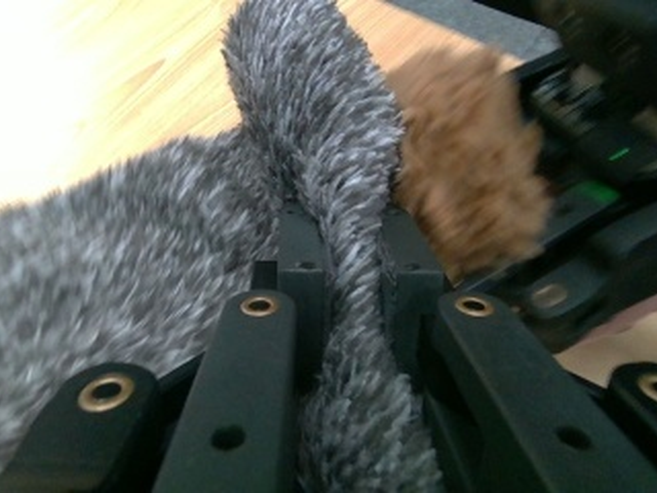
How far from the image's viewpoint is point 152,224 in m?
0.14

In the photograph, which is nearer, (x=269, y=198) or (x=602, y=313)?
(x=602, y=313)

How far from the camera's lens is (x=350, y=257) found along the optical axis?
9.6 cm

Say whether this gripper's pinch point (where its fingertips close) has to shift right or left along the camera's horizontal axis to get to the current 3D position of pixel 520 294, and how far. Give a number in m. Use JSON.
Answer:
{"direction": "right", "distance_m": 0.044}

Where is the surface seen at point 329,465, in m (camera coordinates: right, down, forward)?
(0.000, 0.040, 0.080)

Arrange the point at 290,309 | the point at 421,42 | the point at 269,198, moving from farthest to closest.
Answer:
the point at 421,42 > the point at 269,198 > the point at 290,309

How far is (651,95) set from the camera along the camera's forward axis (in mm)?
101

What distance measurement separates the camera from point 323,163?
0.11 m

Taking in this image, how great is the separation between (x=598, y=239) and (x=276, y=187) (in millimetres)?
85

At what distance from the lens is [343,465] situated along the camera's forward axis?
79 millimetres

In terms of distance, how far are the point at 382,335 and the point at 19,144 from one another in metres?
0.27

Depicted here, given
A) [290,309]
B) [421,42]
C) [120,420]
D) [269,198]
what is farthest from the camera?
[421,42]

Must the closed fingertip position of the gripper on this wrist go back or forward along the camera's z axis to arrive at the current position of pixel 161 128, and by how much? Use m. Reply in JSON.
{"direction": "forward", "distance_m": 0.165}

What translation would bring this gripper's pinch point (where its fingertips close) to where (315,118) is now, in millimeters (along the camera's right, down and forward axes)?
(-4, -28, 4)

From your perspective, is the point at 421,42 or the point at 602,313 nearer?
the point at 602,313

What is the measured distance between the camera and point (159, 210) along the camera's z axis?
0.15 metres

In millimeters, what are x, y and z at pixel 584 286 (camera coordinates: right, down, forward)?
(57, 9, 101)

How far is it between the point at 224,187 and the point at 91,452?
109mm

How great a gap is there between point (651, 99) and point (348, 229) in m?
0.07

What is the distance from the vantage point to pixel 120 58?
30.2 cm

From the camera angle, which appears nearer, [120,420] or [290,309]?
[120,420]

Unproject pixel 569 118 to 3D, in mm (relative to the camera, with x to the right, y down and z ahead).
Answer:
(68, -36, 127)

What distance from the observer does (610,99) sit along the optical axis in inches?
4.70

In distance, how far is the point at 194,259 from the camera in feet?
0.46

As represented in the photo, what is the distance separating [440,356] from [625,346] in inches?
7.59

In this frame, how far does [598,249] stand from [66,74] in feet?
1.06

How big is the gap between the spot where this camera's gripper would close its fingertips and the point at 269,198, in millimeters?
42
